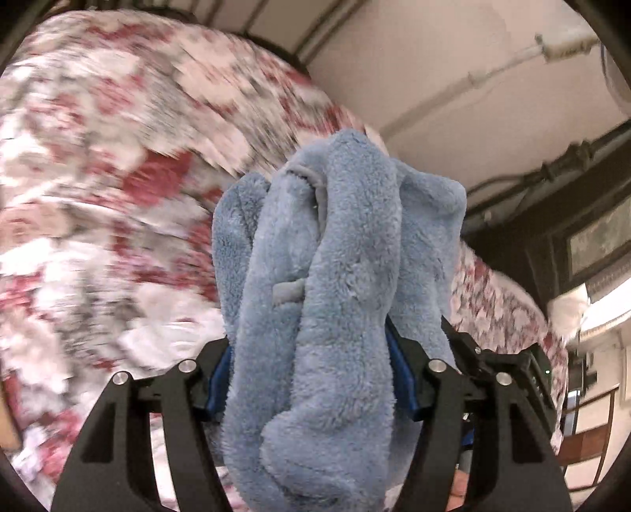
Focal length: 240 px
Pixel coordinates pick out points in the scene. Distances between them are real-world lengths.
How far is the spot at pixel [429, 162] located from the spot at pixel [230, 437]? Approximately 35.7 in.
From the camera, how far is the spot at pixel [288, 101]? About 12.3 in.
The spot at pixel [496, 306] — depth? 23.4 in or so.
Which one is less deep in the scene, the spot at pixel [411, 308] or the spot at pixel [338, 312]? The spot at pixel [338, 312] is in front.
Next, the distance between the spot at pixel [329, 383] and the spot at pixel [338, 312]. That's roughly 1.0 in.
